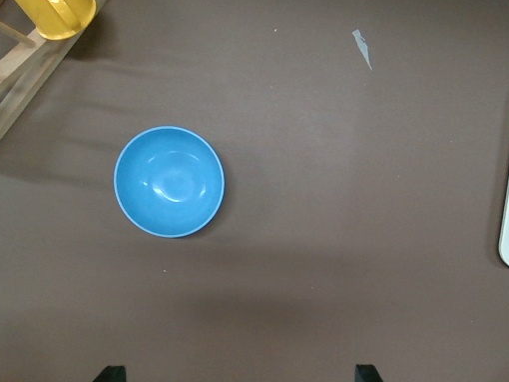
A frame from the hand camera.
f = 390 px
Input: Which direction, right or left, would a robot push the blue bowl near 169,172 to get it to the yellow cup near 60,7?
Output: Left
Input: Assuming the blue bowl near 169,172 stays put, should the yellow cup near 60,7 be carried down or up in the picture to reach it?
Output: Down
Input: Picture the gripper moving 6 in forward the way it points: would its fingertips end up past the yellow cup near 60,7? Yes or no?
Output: No
